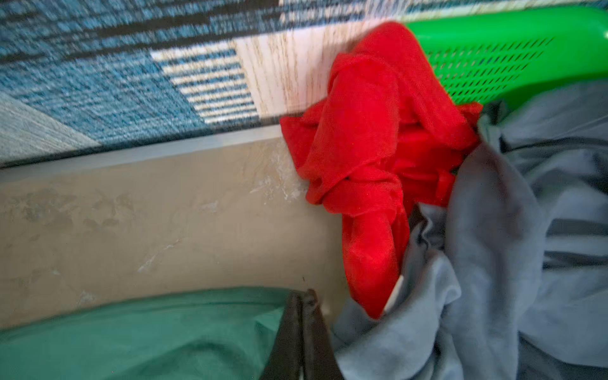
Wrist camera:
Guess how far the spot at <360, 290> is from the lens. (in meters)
0.141 m.

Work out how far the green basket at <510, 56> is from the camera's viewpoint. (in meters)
0.208 m.

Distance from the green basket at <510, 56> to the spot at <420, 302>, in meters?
0.242 m.

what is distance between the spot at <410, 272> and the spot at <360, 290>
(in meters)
0.036 m.

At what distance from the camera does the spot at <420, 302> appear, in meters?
0.122 m.

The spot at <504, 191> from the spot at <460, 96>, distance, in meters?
0.129 m.

